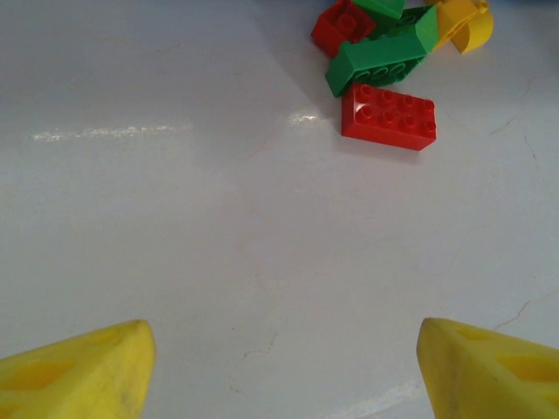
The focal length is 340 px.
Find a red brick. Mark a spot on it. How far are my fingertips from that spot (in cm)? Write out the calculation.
Where the fingertips would meet: pixel (285, 336), depth ≈ 9.4 cm
Red brick: pixel (389, 116), depth ≈ 22.8 cm
Forward = object depth - fingertip depth = 22.8 - 9.4 = 13.4 cm
Right of the fingertips ≈ 7.1 cm
Down from the fingertips ≈ -9.7 cm
Straight-line distance = √(forward² + right² + down²) = √(13.4² + 7.1² + (-9.7)²) = 18.0 cm
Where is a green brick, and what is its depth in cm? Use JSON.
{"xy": [376, 59], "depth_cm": 22.5}
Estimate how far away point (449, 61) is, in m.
0.29
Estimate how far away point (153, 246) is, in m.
0.19
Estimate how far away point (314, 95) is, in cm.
24.3
